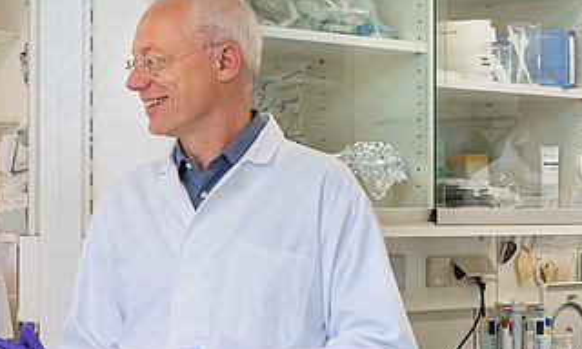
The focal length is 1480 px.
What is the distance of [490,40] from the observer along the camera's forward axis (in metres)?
3.55

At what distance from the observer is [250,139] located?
2476 mm

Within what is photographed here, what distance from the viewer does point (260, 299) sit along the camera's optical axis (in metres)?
2.37

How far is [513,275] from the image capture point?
4.00m

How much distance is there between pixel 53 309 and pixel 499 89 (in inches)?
48.3

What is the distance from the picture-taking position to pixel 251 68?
2527mm

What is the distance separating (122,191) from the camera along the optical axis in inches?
100

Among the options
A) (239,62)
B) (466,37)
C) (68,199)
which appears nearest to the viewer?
(239,62)

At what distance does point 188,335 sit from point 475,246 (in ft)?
5.47

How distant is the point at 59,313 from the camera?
2983 millimetres

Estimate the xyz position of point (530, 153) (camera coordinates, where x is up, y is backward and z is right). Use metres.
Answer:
(0.05, -3.67, 0.58)

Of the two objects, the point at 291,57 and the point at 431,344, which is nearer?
the point at 291,57

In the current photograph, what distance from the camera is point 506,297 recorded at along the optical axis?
3.97 metres

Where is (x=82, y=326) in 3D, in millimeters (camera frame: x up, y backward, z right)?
(-264, -2552, -362)

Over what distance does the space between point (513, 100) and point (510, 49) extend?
12 centimetres

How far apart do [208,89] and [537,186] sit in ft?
4.68

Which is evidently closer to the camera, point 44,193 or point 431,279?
point 44,193

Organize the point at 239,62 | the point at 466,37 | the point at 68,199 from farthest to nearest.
the point at 466,37 → the point at 68,199 → the point at 239,62

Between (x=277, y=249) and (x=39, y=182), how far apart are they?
79 centimetres

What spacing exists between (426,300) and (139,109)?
1174mm

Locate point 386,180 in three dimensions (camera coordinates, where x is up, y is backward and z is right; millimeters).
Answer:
(-15, -3343, 212)

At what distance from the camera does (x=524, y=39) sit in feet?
12.0

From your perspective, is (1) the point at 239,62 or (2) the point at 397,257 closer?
(1) the point at 239,62
